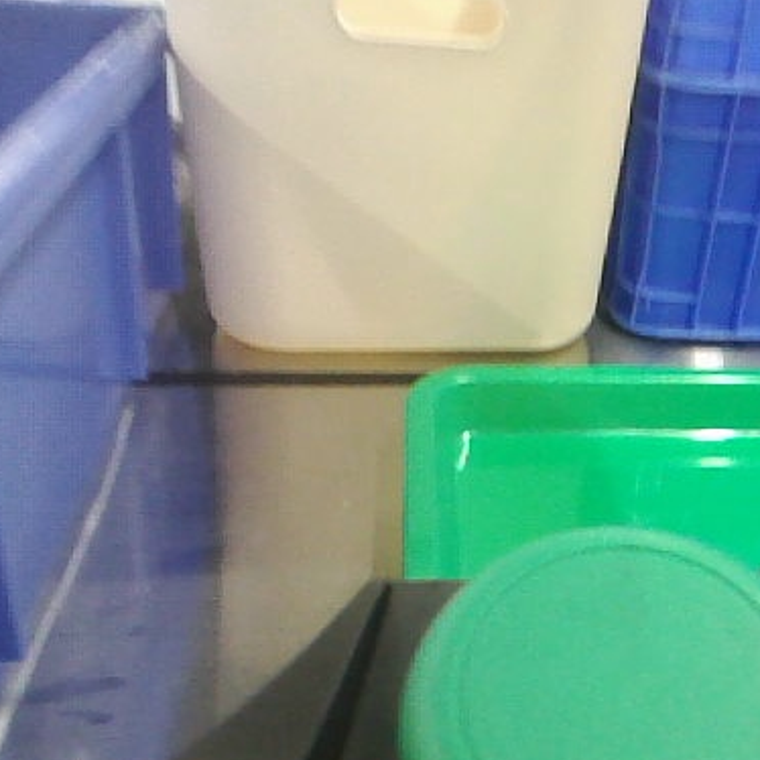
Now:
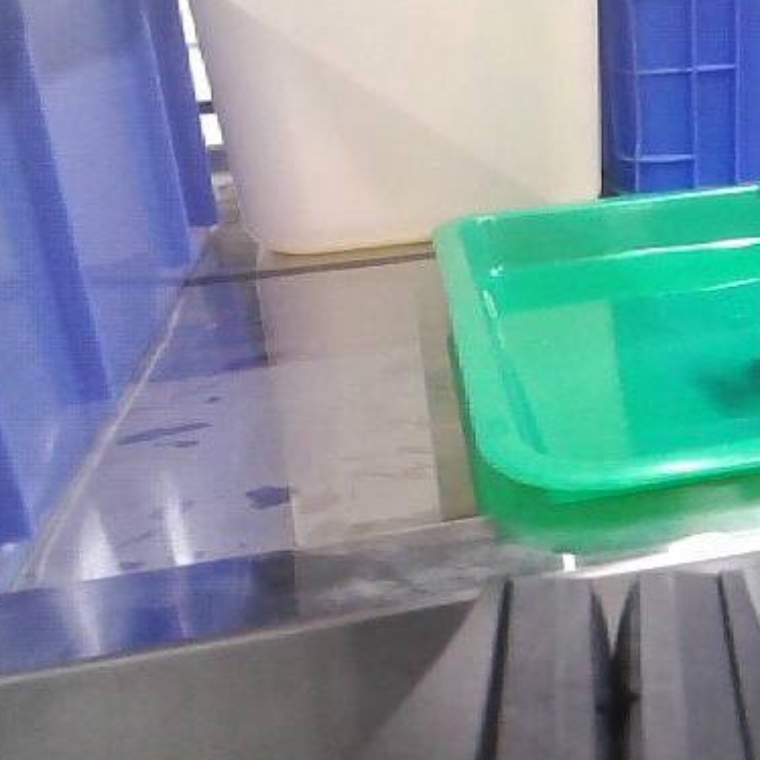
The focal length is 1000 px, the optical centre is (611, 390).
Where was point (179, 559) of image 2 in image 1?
out of view
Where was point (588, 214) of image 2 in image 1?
[570, 386]
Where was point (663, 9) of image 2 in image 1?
[694, 152]
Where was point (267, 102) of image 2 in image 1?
[247, 206]
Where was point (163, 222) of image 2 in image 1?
[114, 340]
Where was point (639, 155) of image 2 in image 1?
[641, 284]
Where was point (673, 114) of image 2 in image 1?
[683, 255]
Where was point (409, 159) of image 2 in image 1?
[394, 278]
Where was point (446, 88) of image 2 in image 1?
[445, 215]
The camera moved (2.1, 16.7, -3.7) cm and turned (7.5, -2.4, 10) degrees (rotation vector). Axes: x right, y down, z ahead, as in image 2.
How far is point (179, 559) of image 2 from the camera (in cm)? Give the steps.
Same point in image 1: out of view, so can't triangulate
Depth ≈ 29.9 cm
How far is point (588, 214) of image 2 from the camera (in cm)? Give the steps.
Same point in image 1: (570, 386)
Lens distortion: small
Corrected for the turn = (570, 386) rotated by (-7.5, 2.4, -10) degrees = (623, 520)
Shift in y = 520 - 214 = 306 px
Pixels from centre = 520 - 390 = 130 px
Depth = (focal length × move down - pixels from centre × move ahead) / shift = (1000 × 16.7 - 130 × (-3.7)) / 306 = (16700 - (-481)) / 306 = 17181 / 306 = 56.1 cm
